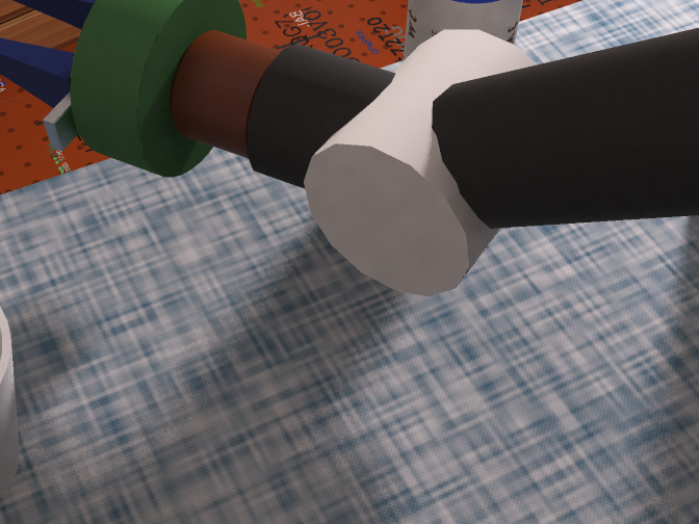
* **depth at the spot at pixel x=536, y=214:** 0.37 meters
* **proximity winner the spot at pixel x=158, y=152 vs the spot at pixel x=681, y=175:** The spot at pixel x=681, y=175
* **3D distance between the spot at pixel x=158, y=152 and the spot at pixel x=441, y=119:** 0.13 meters
